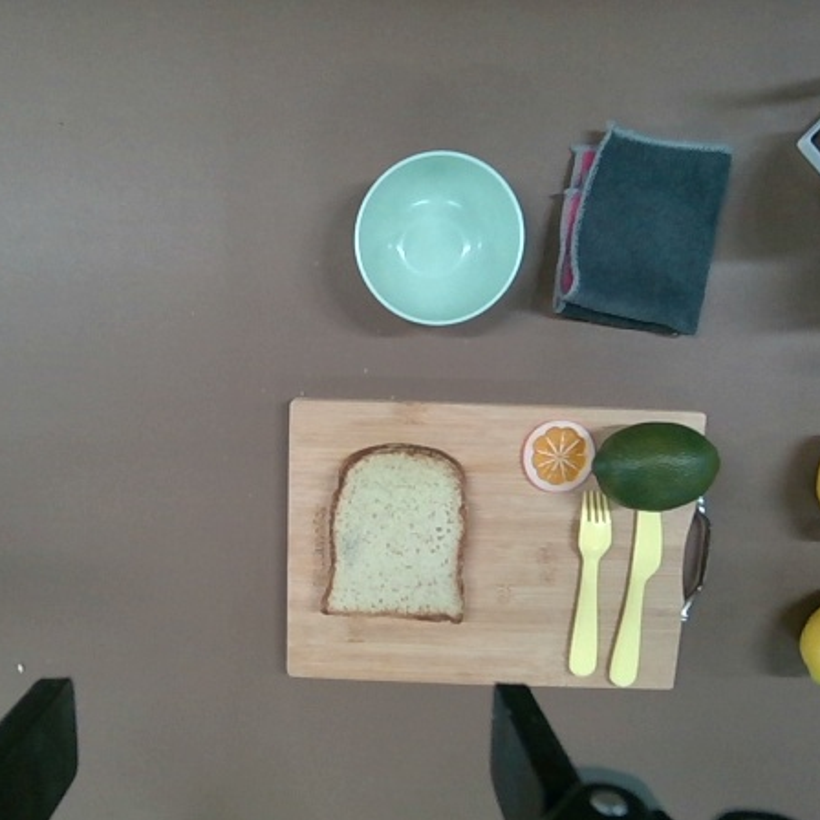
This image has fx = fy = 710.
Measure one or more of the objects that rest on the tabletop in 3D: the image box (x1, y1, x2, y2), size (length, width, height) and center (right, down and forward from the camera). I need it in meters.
dark teal folded cloth: [555, 126, 732, 335]; [0.141, 0.115, 0.040]; [0.172, -0.133, 0.558] m
mint green bowl: [355, 150, 525, 326]; [0.120, 0.118, 0.048]; [0.020, -0.126, 0.545] m

